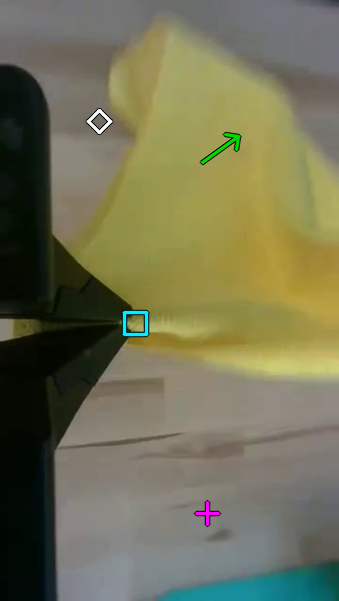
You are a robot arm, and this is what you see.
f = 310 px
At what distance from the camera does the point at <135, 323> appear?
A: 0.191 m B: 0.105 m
B
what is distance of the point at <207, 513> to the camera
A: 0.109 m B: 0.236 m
B
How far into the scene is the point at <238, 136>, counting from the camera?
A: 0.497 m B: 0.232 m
B
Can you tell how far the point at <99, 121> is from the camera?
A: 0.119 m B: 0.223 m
B
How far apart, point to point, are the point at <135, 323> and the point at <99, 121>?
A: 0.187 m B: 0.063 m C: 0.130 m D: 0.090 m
A
